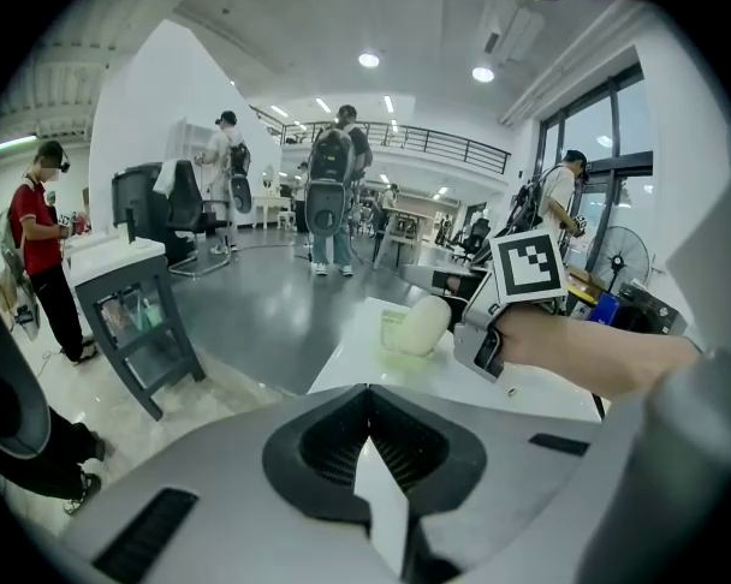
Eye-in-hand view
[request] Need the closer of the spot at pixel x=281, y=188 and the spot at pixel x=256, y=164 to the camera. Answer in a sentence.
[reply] It looks like the spot at pixel x=256, y=164 is nearer.
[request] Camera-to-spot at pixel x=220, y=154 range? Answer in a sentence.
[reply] The camera is 1.36 metres from the spot at pixel x=220, y=154.
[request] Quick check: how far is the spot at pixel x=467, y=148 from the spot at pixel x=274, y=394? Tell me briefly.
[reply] About 6.81 metres apart.
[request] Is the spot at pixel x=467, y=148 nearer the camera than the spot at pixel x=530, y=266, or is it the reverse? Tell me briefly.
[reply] Looks like the spot at pixel x=530, y=266.
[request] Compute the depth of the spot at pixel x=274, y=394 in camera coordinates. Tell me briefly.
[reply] Estimated at 0.63 metres.
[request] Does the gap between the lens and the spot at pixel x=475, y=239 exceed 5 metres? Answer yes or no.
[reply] no
